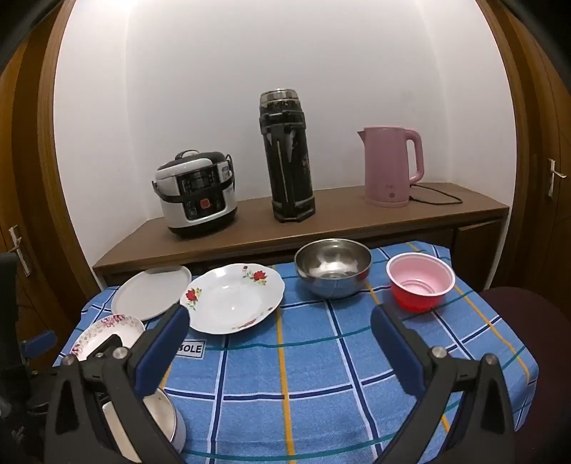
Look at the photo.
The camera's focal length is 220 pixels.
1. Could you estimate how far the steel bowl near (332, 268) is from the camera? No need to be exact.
38 centimetres
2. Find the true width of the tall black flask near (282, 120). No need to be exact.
10 centimetres
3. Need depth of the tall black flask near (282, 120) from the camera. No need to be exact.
43 centimetres
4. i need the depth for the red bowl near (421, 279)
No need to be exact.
32 centimetres
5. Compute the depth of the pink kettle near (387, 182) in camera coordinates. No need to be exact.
53 centimetres
